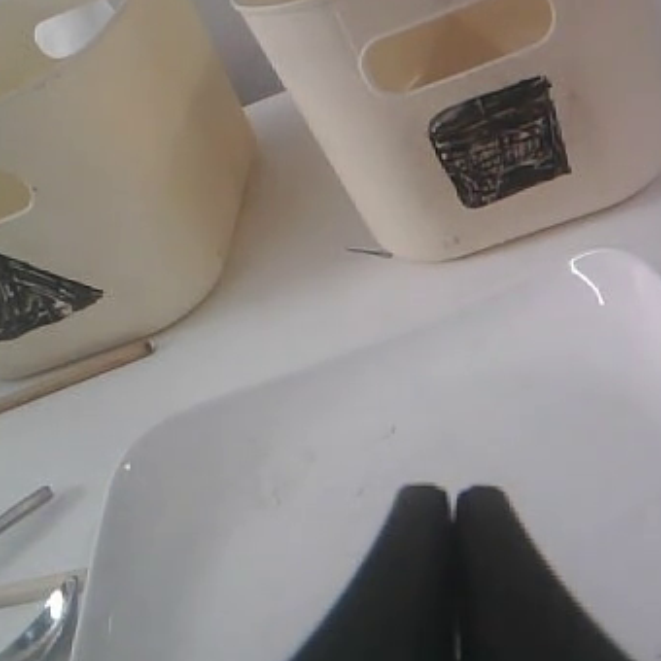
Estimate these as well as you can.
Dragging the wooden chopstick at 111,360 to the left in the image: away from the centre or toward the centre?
away from the centre

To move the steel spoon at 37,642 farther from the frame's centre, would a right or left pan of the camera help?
right

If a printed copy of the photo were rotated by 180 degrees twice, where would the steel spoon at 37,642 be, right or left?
left

